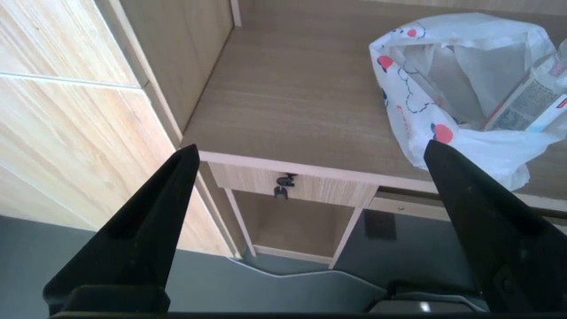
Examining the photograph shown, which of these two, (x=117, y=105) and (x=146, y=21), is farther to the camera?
(x=117, y=105)

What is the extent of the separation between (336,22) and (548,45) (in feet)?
1.227

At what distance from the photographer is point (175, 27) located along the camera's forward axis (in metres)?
0.398

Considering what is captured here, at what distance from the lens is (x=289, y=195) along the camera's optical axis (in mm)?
549

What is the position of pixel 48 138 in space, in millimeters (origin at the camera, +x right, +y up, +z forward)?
(-410, 48, 501)

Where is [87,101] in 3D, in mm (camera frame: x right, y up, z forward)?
(-270, 89, 395)

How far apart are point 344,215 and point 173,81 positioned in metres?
0.543

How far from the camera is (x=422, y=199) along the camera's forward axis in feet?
1.666

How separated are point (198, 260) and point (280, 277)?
308 millimetres

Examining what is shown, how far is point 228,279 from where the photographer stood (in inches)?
40.33

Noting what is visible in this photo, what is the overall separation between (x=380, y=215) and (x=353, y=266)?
0.240m

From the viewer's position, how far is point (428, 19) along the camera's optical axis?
470 mm

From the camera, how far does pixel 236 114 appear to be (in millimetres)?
483

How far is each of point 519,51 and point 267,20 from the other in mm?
477

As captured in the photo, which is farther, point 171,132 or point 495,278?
point 171,132

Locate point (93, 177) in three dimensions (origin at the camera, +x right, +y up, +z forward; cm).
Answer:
(-40.7, -2.4, 61.6)

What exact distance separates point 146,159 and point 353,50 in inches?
17.51

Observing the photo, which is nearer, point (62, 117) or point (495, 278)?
point (495, 278)

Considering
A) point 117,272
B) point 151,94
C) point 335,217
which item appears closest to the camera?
point 117,272

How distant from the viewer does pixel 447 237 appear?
1112 mm

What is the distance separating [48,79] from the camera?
0.372m

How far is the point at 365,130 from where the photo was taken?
46.7 cm

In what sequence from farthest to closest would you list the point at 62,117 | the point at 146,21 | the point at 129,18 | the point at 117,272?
the point at 62,117 → the point at 146,21 → the point at 129,18 → the point at 117,272
